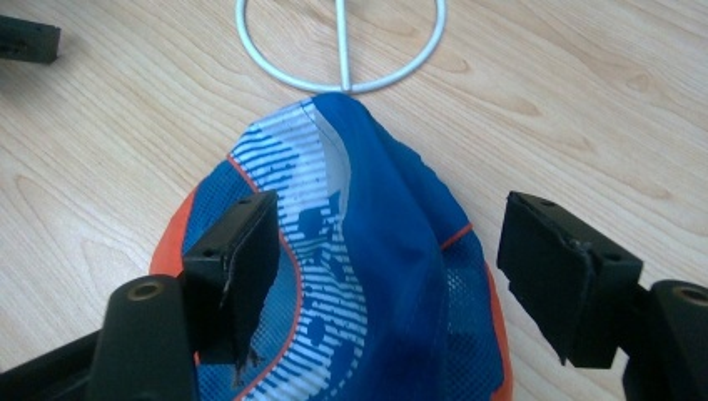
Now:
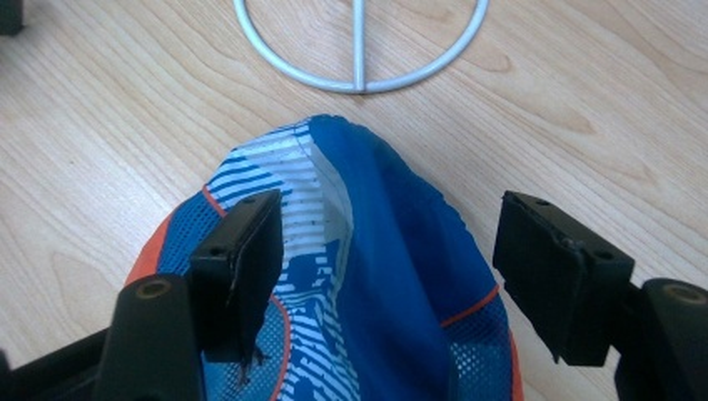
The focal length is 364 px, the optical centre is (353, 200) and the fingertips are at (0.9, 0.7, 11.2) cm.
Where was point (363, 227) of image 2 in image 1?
[360, 174]
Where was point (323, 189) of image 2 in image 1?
[324, 149]
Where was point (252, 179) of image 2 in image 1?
[267, 147]
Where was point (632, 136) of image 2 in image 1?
[570, 115]
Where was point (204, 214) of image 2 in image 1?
[228, 177]
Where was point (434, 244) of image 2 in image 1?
[417, 188]
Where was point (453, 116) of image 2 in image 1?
[425, 107]
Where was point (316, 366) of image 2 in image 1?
[326, 305]
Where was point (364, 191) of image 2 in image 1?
[360, 145]
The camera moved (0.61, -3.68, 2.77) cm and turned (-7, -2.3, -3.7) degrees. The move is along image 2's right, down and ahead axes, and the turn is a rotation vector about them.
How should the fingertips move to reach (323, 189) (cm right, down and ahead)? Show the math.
Match in image 1: (324, 149)
Lens distortion: small
Corrected for the turn = (324, 149) rotated by (7, 2.3, 3.7) degrees = (343, 101)
Disparity in y = 101 - 189 = -88 px
Pixels from centre = 101 - 200 = -99 px
Depth = (focal length * move down - pixels from centre * move ahead) / disparity = (364 * (-3.68) - (-99) * 2.77) / (-88) = (-1339.52 - (-274.23)) / (-88) = -1065.29 / (-88) = 12.1 cm
Right of the camera = (x - centre x) * depth / focal length = (323 - 353) * 12.1 / 364 = -1.0 cm
Down from the camera = (y - centre y) * depth / focal length = (189 - 200) * 12.1 / 364 = -0.4 cm
From the fingertips = (right, down, depth) - fingertips = (-1.0, -0.4, 12.1) - (0.9, 0.7, 11.2) = (-1.9, -1.1, 0.9) cm
Would the fingertips close on that exact spot? maybe
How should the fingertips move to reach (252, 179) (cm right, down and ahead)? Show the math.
Match in image 1: (267, 147)
Lens distortion: small
Corrected for the turn = (267, 147) rotated by (7, 2.3, 3.7) degrees = (285, 96)
Disparity in y = 96 - 179 = -83 px
Pixels from centre = 96 - 200 = -104 px
Depth = (focal length * move down - pixels from centre * move ahead) / disparity = (364 * (-3.68) - (-104) * 2.77) / (-83) = (-1339.52 - (-288.08)) / (-83) = -1051.44 / (-83) = 12.7 cm
Right of the camera = (x - centre x) * depth / focal length = (252 - 353) * 12.7 / 364 = -3.5 cm
Down from the camera = (y - centre y) * depth / focal length = (179 - 200) * 12.7 / 364 = -0.7 cm
From the fingertips = (right, down, depth) - fingertips = (-3.5, -0.7, 12.7) - (0.9, 0.7, 11.2) = (-4.4, -1.4, 1.5) cm
Would the fingertips close on that exact spot? no
